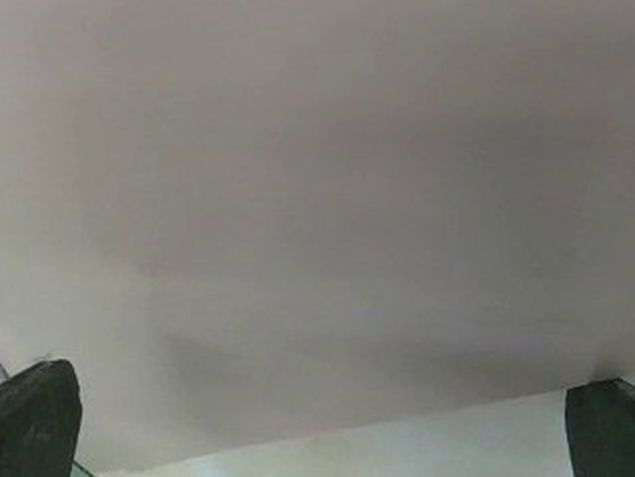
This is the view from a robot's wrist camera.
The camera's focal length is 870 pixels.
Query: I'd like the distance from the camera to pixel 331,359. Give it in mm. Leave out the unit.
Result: 152
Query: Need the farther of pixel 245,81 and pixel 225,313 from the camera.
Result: pixel 225,313
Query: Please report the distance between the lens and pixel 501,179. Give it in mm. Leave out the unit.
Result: 117
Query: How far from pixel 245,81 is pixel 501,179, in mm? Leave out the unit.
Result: 39
